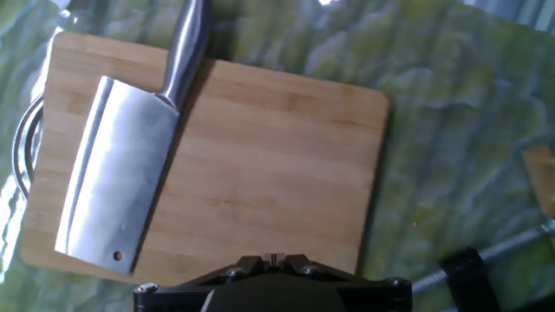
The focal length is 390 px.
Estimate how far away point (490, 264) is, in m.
0.42
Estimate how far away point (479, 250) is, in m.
0.42
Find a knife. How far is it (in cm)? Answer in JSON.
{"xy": [133, 115], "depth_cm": 38.2}
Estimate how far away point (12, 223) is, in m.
0.41
